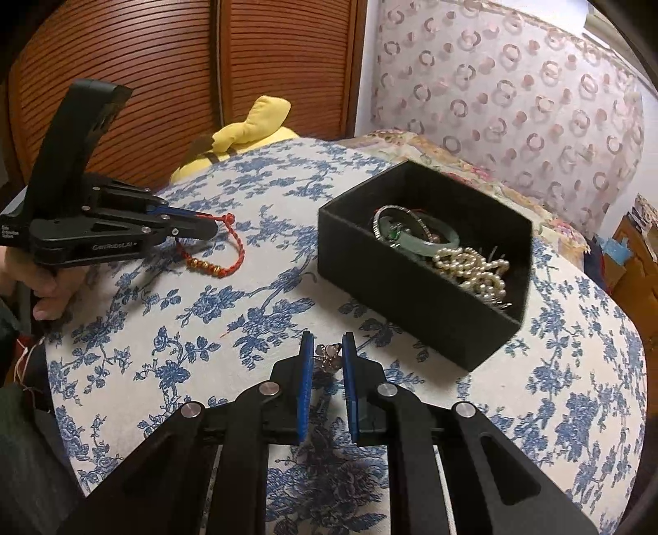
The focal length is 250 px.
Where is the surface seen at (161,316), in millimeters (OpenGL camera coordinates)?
(-122, -34, -153)

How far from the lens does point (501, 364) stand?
0.446 feet

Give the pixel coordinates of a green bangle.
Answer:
(428, 239)

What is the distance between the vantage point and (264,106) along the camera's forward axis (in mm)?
540

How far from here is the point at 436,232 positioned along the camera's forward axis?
0.721 feet

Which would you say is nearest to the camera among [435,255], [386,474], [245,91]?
[386,474]

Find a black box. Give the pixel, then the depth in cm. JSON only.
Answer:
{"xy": [395, 284], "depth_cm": 13.7}

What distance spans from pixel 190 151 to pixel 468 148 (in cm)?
194.7

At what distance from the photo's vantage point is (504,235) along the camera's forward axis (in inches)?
7.16

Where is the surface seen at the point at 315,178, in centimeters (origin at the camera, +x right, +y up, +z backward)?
(-1.7, 10.8, -29.7)

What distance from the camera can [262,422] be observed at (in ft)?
0.203

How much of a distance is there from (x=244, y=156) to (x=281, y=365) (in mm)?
352

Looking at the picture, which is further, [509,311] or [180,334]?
[180,334]

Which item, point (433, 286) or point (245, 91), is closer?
point (433, 286)

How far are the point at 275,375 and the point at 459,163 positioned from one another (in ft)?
4.707

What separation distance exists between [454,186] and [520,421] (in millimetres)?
193

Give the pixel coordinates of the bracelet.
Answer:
[218,263]

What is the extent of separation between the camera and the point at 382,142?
1.148 m

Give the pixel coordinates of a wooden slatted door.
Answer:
[123, 82]

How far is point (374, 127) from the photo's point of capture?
2.062 m

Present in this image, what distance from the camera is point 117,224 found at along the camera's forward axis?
116 mm
